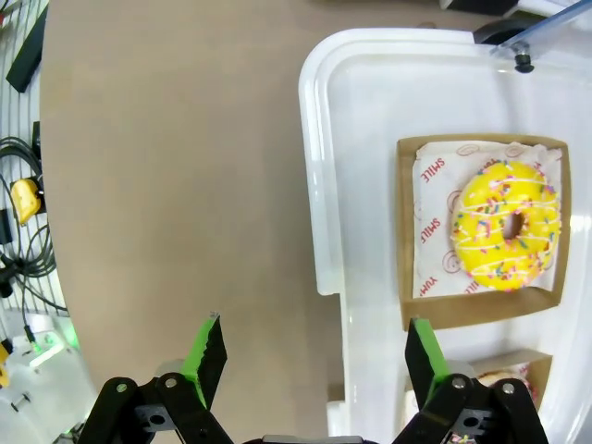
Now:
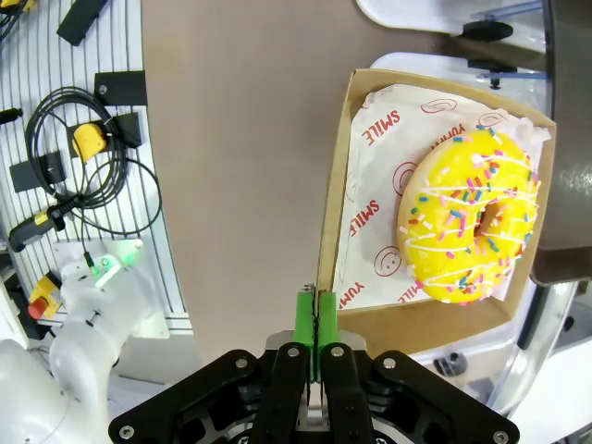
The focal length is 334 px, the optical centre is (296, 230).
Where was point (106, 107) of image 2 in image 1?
[39, 161]
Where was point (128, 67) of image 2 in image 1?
hidden
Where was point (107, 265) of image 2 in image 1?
[51, 342]
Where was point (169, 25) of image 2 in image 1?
[64, 49]
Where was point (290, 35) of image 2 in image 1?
[198, 35]
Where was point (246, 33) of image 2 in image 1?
[142, 43]
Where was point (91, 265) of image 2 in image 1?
[31, 341]
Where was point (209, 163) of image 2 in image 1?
[102, 228]
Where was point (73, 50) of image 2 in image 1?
[20, 97]
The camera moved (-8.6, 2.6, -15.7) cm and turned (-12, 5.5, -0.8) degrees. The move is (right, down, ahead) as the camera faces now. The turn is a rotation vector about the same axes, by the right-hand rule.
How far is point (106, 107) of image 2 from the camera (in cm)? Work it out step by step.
Same point in image 1: (39, 161)
Lens distortion: too large to triangulate
Depth by eye ≈ 47.7 cm
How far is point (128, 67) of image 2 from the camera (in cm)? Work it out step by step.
Same point in image 1: hidden, so can't triangulate
Depth by eye ≈ 46.3 cm
